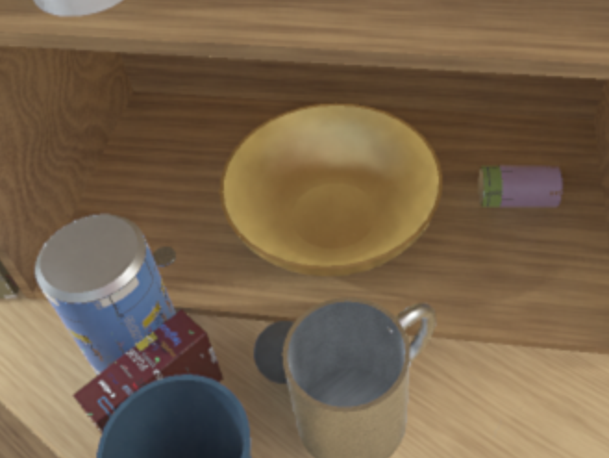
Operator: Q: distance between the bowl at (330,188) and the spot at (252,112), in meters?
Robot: 0.127 metres
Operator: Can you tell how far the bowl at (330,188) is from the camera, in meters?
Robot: 0.608 metres
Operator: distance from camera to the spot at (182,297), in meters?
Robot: 0.558 metres
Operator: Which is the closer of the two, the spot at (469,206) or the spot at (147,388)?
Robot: The spot at (147,388)
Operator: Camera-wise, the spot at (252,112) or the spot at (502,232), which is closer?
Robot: The spot at (502,232)
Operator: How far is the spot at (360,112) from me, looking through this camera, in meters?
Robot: 0.604 metres
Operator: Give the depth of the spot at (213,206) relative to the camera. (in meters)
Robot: 0.612 metres
